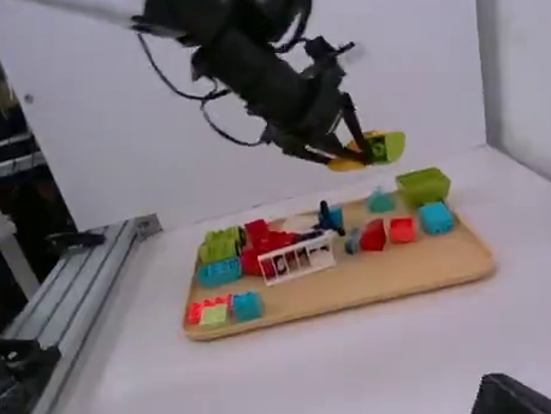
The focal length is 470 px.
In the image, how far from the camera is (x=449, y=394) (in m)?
0.401

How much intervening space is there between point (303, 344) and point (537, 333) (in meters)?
0.224

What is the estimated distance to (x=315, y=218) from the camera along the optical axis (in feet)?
2.441

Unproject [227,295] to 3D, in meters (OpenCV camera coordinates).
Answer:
(-0.061, 0.112, 0.593)

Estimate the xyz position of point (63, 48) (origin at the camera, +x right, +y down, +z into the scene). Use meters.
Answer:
(-0.352, -0.262, 0.773)

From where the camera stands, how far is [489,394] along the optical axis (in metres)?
0.090

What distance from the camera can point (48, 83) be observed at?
0.794 m

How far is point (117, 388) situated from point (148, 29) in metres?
0.380

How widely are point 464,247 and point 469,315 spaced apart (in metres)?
0.129

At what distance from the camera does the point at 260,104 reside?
0.473m

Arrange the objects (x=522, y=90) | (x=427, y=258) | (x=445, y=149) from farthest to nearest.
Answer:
(x=445, y=149) → (x=522, y=90) → (x=427, y=258)

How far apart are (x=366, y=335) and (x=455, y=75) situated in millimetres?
540

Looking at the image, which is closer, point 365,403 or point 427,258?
point 365,403

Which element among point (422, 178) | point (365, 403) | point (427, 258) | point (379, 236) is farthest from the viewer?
point (422, 178)

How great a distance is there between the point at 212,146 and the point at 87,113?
0.739 ft

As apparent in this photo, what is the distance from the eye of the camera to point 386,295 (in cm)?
53.7

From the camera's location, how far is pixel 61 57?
77.8 centimetres

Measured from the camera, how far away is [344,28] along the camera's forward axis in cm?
79.7

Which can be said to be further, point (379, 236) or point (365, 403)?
point (379, 236)

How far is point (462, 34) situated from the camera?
81.3 cm

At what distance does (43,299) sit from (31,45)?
417 millimetres

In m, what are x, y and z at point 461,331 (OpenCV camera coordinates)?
(0.183, 0.123, 0.468)

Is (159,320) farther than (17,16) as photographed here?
No
